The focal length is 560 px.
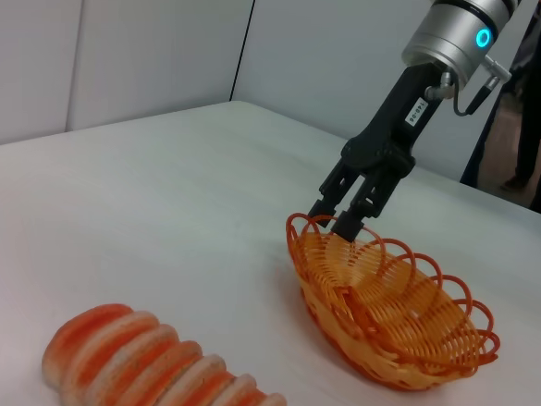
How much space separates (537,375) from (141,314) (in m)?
0.290

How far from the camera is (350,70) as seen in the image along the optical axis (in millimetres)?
842

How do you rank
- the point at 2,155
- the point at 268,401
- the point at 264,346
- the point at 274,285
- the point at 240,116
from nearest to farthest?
the point at 268,401 < the point at 264,346 < the point at 274,285 < the point at 2,155 < the point at 240,116

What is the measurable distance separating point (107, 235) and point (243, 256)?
10.3 cm

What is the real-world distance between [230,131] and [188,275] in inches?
14.91

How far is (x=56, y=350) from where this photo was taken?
0.845 feet

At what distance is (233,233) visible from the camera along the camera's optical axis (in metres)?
0.473

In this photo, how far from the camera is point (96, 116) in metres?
0.618

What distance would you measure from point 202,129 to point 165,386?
1.669 feet

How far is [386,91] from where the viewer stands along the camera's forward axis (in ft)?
2.723

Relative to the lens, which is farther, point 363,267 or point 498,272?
point 498,272

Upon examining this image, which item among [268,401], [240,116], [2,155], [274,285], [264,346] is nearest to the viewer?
[268,401]

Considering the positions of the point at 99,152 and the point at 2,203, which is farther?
the point at 99,152

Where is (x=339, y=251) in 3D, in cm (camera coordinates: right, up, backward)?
(5.3, -3.7, -42.6)

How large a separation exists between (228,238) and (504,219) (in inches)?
16.49

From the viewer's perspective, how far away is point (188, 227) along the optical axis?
461 mm

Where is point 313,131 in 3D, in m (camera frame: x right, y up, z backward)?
(0.065, 0.110, -0.865)

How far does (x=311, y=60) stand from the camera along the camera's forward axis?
0.861m

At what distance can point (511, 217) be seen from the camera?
73.7cm

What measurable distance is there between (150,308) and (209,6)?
1.687 feet

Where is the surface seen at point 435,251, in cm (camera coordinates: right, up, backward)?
(16.3, -4.8, -56.1)

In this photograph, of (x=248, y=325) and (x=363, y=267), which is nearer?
(x=248, y=325)

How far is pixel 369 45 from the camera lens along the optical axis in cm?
82.1
